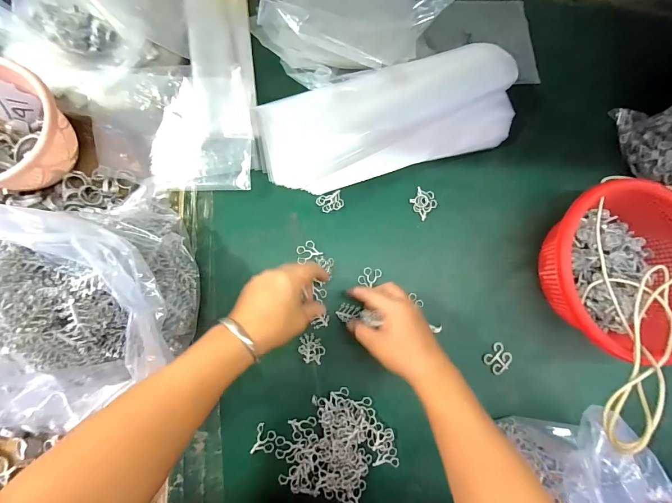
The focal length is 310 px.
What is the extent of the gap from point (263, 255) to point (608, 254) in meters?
0.475

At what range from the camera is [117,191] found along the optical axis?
0.420 meters

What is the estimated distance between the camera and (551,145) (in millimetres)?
481

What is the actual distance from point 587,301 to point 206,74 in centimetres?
60.8

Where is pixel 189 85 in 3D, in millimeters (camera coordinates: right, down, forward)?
(-195, -221, 417)

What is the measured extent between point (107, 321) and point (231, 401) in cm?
17.4

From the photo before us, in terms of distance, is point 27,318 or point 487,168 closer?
point 27,318

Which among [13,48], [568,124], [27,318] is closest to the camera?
[27,318]

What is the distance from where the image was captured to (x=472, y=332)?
440 millimetres

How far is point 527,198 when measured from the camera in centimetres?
47.1

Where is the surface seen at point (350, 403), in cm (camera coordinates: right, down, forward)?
(1.9, 19.4, 40.2)

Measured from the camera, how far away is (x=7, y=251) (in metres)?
0.292

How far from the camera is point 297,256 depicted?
423mm

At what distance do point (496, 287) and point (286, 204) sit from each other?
321 mm

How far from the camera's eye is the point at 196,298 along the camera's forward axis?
1.233 feet

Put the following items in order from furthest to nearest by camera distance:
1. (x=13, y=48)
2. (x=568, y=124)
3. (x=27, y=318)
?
(x=568, y=124) → (x=13, y=48) → (x=27, y=318)

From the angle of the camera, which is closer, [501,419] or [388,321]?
[388,321]

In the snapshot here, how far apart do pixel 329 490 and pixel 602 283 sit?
0.449 m

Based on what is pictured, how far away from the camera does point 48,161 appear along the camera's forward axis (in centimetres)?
36.2

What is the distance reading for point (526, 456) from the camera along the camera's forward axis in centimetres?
40.8

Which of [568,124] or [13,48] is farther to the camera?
[568,124]

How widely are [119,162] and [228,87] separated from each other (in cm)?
17.7

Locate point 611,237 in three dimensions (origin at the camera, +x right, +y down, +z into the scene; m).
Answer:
(0.376, -0.019, 0.429)
